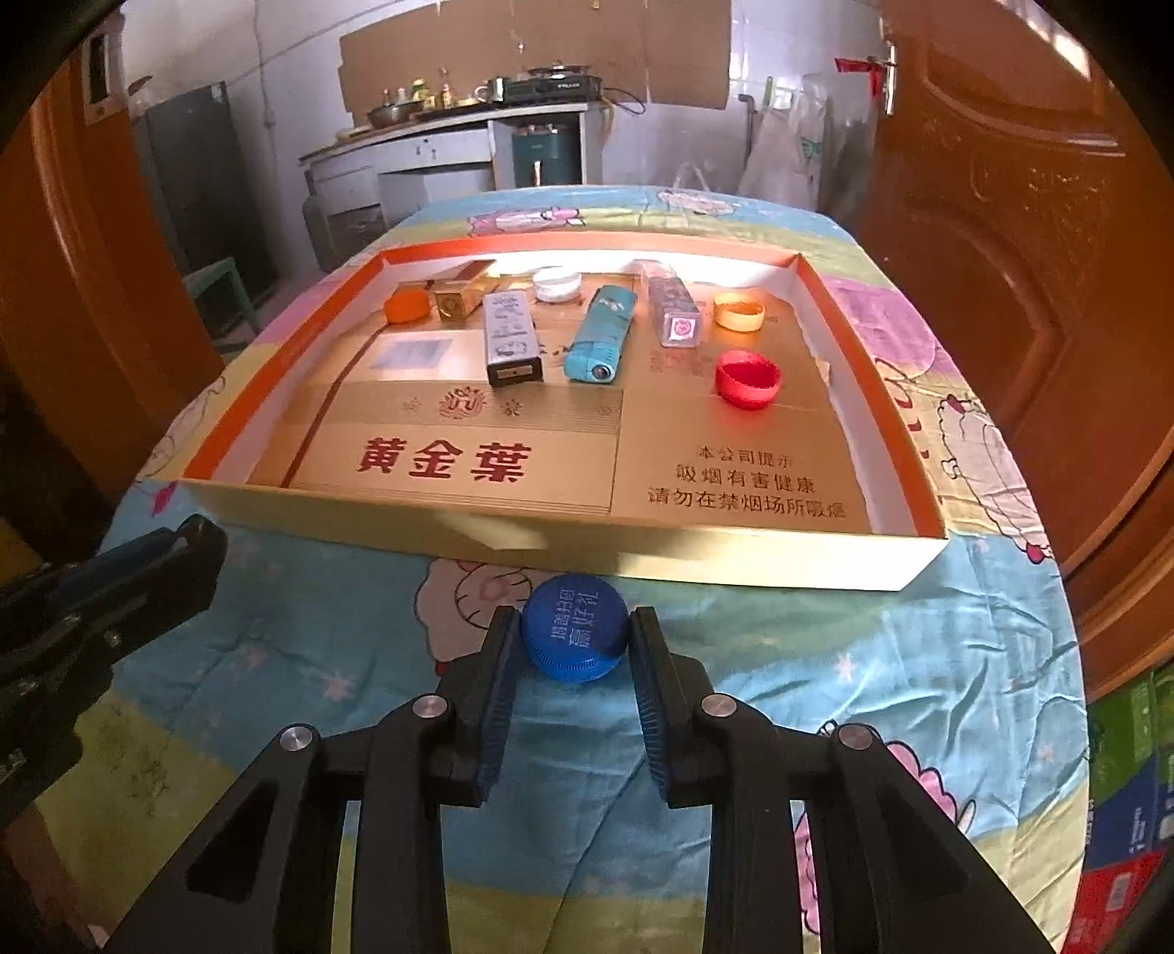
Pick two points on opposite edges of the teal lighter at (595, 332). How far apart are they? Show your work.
Actual span ≈ 2.2 cm
Edges: (578, 328), (624, 340)
Span in the image = sqrt((624 - 578)^2 + (340 - 328)^2) = 48 px
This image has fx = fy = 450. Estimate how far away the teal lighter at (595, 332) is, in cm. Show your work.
Depth = focal length * actual span / span in the image = 450 * 2.2 / 48 = 20.6 cm
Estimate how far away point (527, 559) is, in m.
0.142
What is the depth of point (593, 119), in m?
1.182
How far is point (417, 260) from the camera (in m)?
0.282
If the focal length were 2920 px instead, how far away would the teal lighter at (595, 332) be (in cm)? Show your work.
Depth = focal length * actual span / span in the image = 2920 * 2.2 / 48 = 133.8 cm
